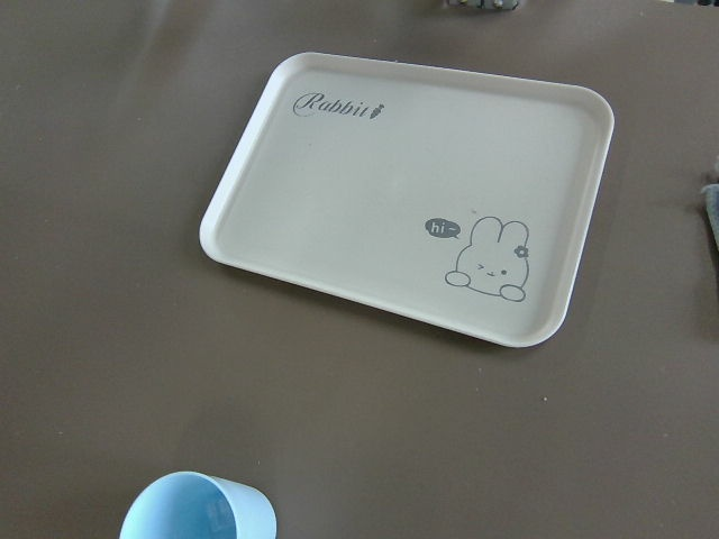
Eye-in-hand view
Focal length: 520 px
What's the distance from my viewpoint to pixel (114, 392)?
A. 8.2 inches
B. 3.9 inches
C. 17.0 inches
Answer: C. 17.0 inches
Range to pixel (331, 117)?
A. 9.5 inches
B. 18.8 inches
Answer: B. 18.8 inches
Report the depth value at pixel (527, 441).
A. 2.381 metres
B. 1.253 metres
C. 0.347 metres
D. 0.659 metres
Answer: C. 0.347 metres
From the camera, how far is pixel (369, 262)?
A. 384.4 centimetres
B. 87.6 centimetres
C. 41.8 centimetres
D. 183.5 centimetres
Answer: C. 41.8 centimetres
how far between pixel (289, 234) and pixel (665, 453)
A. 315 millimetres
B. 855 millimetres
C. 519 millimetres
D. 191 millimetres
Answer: A. 315 millimetres
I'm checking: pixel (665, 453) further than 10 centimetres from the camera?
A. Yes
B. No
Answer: A. Yes
